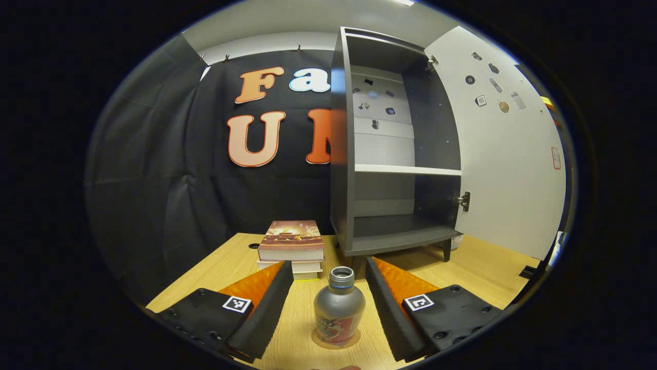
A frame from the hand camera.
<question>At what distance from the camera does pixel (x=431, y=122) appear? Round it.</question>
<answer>19 inches</answer>
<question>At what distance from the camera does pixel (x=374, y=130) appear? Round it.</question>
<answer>24 inches</answer>
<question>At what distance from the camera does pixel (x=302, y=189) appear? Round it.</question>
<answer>29 inches</answer>
